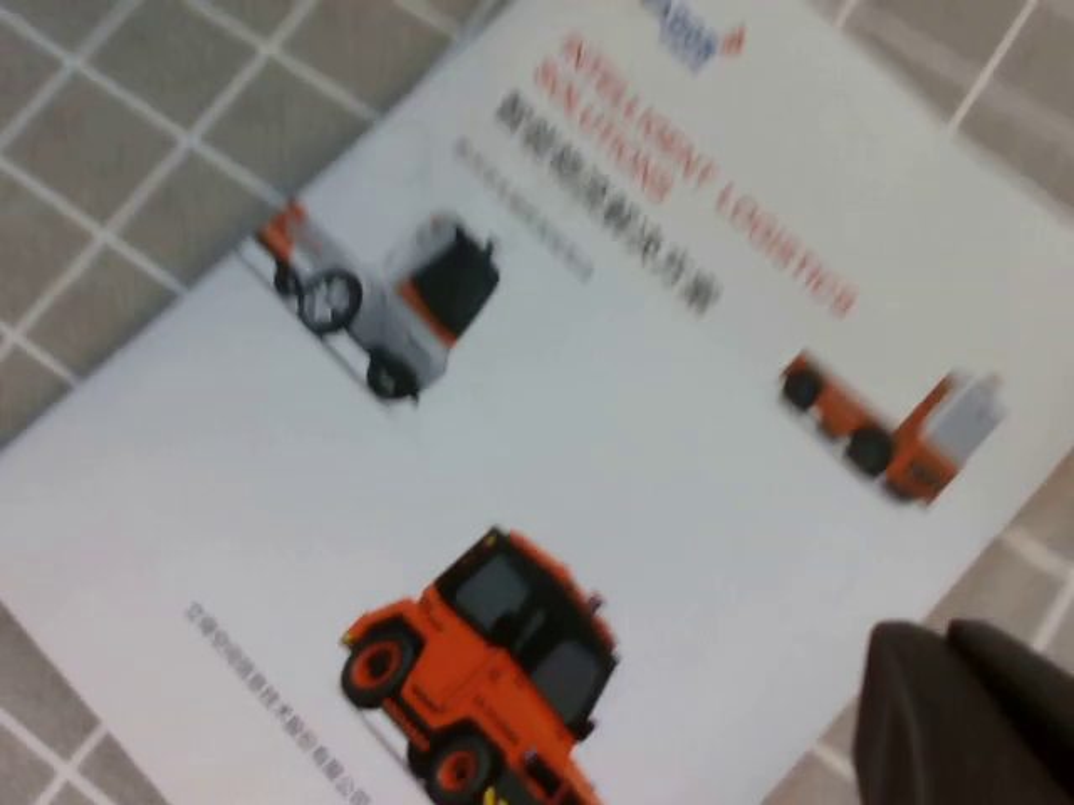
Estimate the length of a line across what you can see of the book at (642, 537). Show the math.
Physical size ≈ 21.2 cm
Edge pixels: (321, 178), (819, 734)
Size in pixels = √((819 − 321)² + (734 − 178)²) = 746 px
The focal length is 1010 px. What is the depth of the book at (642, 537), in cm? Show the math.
Depth = focal length × physical size / size in pixels = 1010 × 21.2 / 746 = 28.7 cm
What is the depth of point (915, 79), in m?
0.319
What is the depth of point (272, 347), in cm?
29.3
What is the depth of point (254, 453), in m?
0.285
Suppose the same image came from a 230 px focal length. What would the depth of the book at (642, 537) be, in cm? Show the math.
Depth = focal length × physical size / size in pixels = 230 × 21.2 / 746 = 6.5 cm
